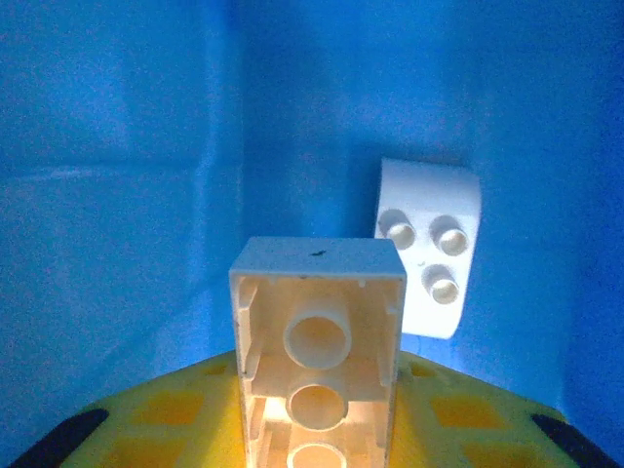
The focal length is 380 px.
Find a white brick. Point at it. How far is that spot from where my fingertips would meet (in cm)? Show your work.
Where the fingertips would meet: at (317, 372), depth ≈ 9.3 cm
White brick: at (429, 249), depth ≈ 12.1 cm
Ahead = object depth - fingertip depth = 12.1 - 9.3 = 2.8 cm
Right of the fingertips ≈ 3.6 cm
Down from the fingertips ≈ -2.9 cm
Straight-line distance = sqrt(ahead^2 + right^2 + down^2) = sqrt(2.8^2 + 3.6^2 + (-2.9)^2) = 5.4 cm
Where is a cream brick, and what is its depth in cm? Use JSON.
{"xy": [317, 352], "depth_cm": 7.5}
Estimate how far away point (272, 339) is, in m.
0.08
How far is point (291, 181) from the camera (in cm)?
14.2
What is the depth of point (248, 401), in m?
0.07
